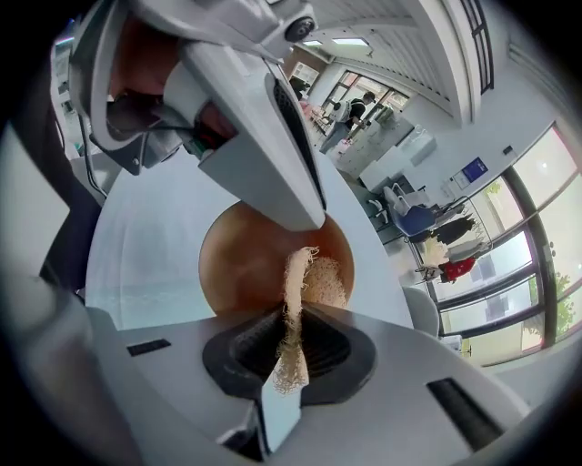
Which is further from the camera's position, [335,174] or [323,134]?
[323,134]

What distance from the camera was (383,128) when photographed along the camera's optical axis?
2.18 metres

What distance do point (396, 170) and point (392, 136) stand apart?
2.577ft

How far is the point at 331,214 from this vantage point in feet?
1.15

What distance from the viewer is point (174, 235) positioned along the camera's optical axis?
0.17 metres

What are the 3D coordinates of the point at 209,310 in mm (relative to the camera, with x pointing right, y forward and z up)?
(-111, 150, -102)

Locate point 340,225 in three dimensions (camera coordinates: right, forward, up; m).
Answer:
(0.122, 0.345, 0.022)

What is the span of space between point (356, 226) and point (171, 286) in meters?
0.43

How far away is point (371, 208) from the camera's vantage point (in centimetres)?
225.6

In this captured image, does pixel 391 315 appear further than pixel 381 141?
No

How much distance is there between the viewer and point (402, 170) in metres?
2.10

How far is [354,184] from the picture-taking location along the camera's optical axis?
255.6 cm

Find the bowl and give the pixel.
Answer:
(241, 263)

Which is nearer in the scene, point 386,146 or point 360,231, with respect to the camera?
point 360,231

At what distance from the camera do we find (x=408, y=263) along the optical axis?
7.044ft

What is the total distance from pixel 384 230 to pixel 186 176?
264.5 cm

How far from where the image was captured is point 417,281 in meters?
2.05

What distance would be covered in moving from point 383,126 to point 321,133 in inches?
77.52
